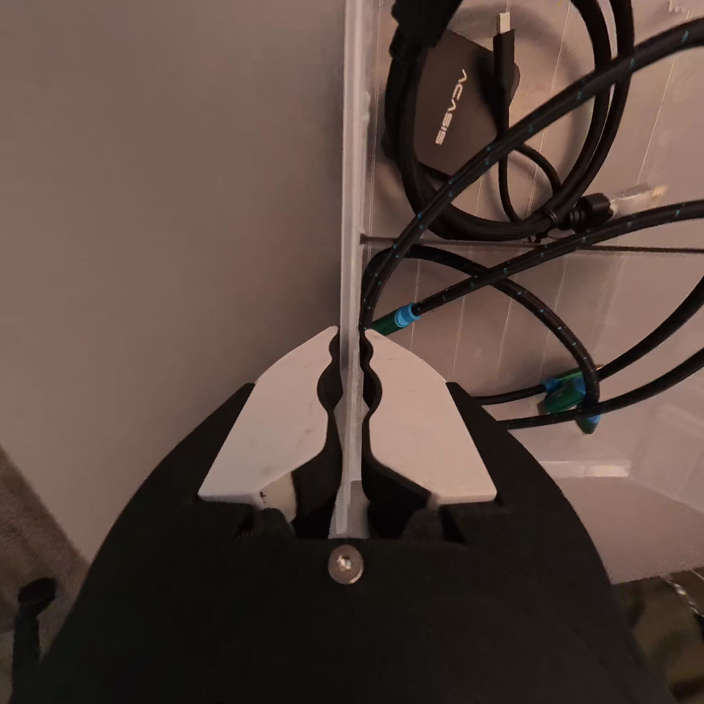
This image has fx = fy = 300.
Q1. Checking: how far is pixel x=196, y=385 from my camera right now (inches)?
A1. About 8.9 in.

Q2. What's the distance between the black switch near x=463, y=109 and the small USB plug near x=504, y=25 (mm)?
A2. About 36 mm.

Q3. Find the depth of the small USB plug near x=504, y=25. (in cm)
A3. About 15.1 cm.

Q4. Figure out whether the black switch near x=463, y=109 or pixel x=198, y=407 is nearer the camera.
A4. The black switch near x=463, y=109.

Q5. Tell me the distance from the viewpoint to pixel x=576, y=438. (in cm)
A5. About 25.8 cm.

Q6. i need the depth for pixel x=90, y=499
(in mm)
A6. About 254 mm.

